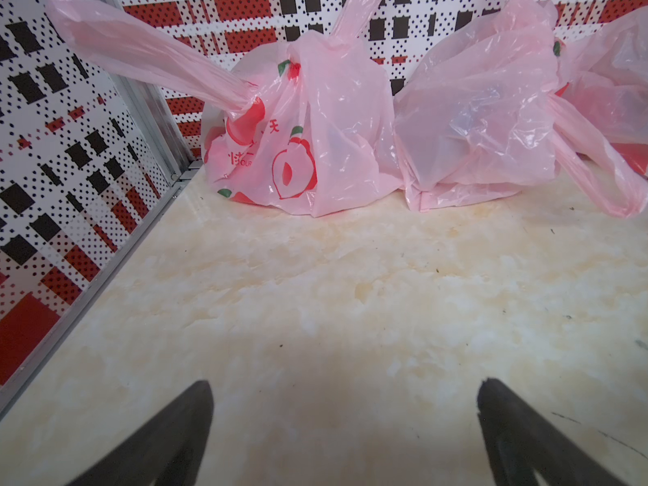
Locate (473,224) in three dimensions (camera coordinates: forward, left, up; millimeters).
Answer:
(263, -150, 18)

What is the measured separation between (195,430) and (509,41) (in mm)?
359

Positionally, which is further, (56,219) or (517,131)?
(56,219)

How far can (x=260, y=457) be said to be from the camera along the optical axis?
0.16m

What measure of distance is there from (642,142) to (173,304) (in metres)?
0.47

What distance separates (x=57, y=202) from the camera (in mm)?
314

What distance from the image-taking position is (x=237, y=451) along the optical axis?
0.17 m

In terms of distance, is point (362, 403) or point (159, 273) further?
point (159, 273)

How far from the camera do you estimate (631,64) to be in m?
0.26

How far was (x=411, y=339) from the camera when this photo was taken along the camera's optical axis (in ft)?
0.65

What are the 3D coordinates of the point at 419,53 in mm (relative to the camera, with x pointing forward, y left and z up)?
(364, -132, 243)

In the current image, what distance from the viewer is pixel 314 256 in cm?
26.4

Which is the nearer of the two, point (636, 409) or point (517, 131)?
point (636, 409)

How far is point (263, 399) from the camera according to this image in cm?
18.5

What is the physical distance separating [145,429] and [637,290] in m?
0.31

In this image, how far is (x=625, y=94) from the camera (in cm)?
25.4

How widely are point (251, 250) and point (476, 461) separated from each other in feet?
0.76

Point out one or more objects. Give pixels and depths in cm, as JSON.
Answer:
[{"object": "desk", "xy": [331, 294], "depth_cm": 23.3}]
